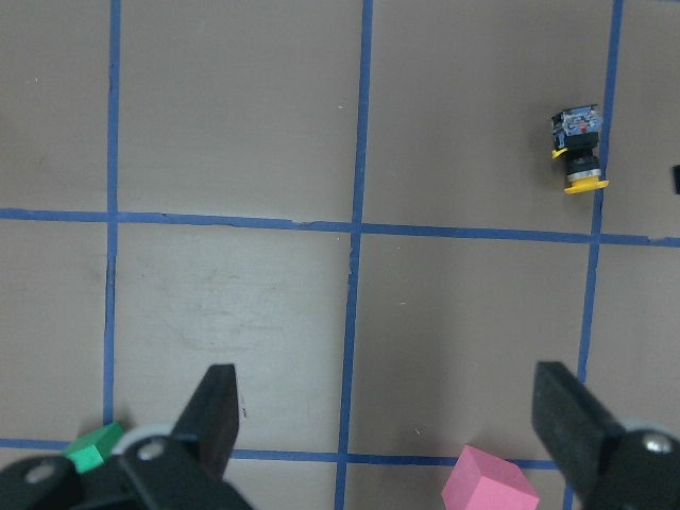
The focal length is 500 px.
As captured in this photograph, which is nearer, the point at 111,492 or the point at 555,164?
the point at 111,492

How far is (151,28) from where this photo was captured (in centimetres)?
46.8

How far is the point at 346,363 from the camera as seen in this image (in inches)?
19.76

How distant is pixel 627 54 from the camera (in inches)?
18.96

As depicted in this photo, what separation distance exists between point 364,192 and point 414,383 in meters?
0.199

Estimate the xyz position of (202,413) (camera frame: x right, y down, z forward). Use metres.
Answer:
(-0.034, 0.037, 0.116)

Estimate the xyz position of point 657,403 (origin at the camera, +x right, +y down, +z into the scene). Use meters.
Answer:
(0.319, 0.155, 0.512)

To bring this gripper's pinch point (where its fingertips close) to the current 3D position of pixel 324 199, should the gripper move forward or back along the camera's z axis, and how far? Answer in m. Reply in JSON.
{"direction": "forward", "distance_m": 0.327}

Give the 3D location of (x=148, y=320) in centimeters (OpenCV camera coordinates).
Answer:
(-19.9, 6.6, 49.4)

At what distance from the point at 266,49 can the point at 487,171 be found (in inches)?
9.58

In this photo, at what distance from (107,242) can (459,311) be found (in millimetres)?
354

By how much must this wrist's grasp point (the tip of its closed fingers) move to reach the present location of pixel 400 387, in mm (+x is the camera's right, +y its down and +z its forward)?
(41, 97, 346)

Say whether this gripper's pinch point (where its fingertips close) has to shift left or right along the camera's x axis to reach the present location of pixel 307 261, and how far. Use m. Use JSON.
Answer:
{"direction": "left", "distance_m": 0.052}

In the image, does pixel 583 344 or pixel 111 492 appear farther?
pixel 583 344

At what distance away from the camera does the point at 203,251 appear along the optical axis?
489 millimetres

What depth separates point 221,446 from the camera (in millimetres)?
127

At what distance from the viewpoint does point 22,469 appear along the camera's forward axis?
0.092 m

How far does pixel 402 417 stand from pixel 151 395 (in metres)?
0.255

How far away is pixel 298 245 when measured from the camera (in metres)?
0.490

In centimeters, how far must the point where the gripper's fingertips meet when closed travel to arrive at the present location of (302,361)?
35.3

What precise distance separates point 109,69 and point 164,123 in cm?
7.1

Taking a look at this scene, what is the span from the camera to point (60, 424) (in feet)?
1.645

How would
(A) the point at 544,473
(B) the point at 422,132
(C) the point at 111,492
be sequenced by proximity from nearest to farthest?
(C) the point at 111,492 < (B) the point at 422,132 < (A) the point at 544,473

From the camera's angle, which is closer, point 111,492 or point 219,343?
point 111,492

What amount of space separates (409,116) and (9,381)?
478 millimetres

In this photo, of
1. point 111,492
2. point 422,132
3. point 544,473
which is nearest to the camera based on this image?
point 111,492

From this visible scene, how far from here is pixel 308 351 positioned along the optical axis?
50.0 centimetres
